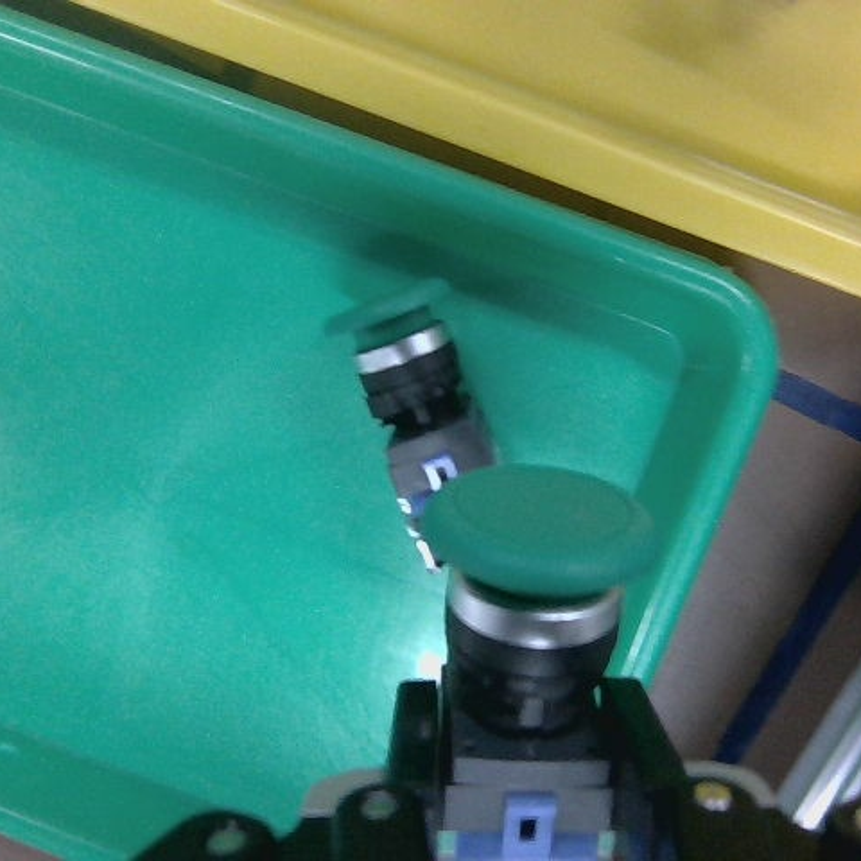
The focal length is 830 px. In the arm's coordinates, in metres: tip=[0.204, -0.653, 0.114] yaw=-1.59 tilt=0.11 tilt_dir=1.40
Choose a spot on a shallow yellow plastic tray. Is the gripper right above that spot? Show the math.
Shallow yellow plastic tray: pixel (834, 139)
Where the gripper would land: (518, 731)
Offset right in the picture ≈ 0.090 m
Offset up in the picture ≈ 0.133 m
Picture right, in the arm's axes = (cos(yaw), sin(yaw)) = (cos(-1.59), sin(-1.59)) = (-0.019, -1.000)
Picture up, in the arm's axes = (-sin(yaw), cos(yaw)) = (1.000, -0.019)
Move = offset right × picture right + offset up × picture up = 0.090 × (-0.019, -1.000) + 0.133 × (1.000, -0.019) = (0.131, -0.093) m
Target = tip + move = (0.204, -0.653) + (0.131, -0.093) = (0.335, -0.746) m
Length of the move = √(0.131² + (-0.093)²) = 0.161 m
Lined up (within 0.02 m)? 0.161 ≥ 0.02, so no
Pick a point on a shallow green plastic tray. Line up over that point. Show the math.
Shallow green plastic tray: pixel (160, 605)
Where the gripper would land: (518, 731)
Offset right in the picture ≈ -0.126 m
Offset up in the picture ≈ -0.010 m (as if seen from straight overhead; perspective puts the point's pixel above the landing spot)
Picture right, in the arm's axes = (cos(yaw), sin(yaw)) = (cos(-1.59), sin(-1.59)) = (-0.019, -1.000)
Picture up, in the arm's axes = (-sin(yaw), cos(yaw)) = (1.000, -0.019)
Move = offset right × picture right + offset up × picture up = -0.126 × (-0.019, -1.000) + (-0.010) × (1.000, -0.019) = (-0.008, 0.126) m
Target = tip + move = (0.204, -0.653) + (-0.008, 0.126) = (0.196, -0.527) m
Length of the move = √((-0.008)² + 0.126²) = 0.126 m
Lined up already (within 0.02 m)? 0.126 ≥ 0.02, so no
